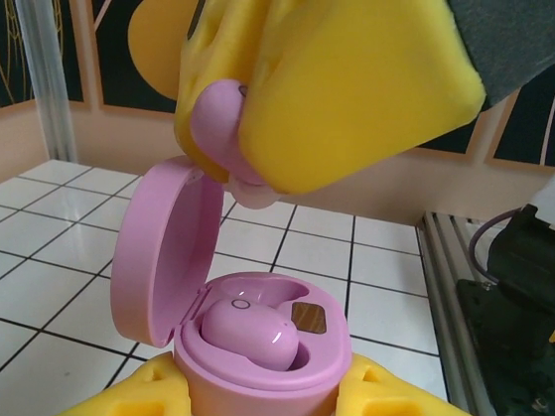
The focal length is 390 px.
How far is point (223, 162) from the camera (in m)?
0.074
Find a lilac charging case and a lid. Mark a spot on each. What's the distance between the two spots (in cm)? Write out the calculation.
Lilac charging case: pixel (252, 404), depth ≈ 7.2 cm
Lid: pixel (159, 235), depth ≈ 6.9 cm
Difference in the image plane ≈ 3.5 cm
Depth difference = 7.2 − 6.9 = 0.3 cm
Distance = √(difference in the image plane² + depth difference²) = √(3.5² + 0.3²) = 3.5 cm
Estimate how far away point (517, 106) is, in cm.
58.7
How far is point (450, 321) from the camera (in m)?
0.455
